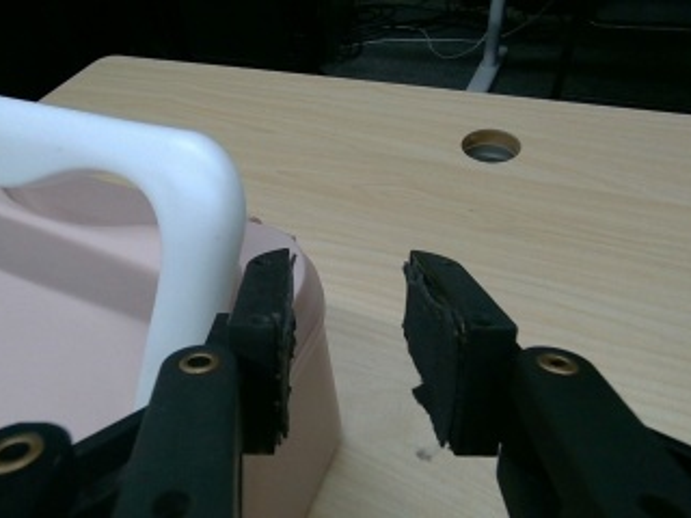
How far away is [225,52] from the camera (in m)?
1.57

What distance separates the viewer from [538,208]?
36.8 cm

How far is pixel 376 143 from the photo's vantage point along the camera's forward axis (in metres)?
0.44

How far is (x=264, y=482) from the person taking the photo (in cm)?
18.2

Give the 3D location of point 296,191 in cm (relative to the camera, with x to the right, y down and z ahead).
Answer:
(-4.3, -5.9, 40.3)

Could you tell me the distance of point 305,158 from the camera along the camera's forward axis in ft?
1.42

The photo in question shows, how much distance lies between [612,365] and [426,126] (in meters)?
0.26

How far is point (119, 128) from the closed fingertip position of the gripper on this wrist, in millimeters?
69

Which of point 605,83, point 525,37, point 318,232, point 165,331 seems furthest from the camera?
point 525,37

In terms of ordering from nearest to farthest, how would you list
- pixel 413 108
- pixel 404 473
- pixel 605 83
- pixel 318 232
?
pixel 404 473 < pixel 318 232 < pixel 413 108 < pixel 605 83

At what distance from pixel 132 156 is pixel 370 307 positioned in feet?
0.75

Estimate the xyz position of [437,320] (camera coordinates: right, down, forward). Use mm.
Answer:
(16, 11, 83)

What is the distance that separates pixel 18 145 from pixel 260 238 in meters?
0.09

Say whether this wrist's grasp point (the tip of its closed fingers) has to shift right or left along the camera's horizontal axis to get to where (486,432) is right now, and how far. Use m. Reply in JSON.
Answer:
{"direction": "right", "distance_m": 0.023}

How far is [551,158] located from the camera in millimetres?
404

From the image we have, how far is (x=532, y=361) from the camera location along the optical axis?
7.0 centimetres

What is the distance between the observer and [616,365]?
28.1 centimetres

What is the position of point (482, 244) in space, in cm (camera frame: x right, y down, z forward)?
(9.8, -1.0, 34.9)

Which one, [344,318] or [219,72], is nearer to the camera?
[344,318]

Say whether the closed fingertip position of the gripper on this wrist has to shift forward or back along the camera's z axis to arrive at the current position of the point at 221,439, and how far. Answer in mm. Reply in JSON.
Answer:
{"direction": "back", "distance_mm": 58}

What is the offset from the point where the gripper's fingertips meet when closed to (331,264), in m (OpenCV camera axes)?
(-0.011, -0.002, 0.234)

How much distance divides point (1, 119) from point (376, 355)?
22.9cm

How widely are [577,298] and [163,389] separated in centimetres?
30.4

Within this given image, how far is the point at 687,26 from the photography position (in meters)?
0.98

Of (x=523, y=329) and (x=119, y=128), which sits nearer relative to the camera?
(x=119, y=128)

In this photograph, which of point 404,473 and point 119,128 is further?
point 404,473

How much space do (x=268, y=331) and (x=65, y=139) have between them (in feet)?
0.29
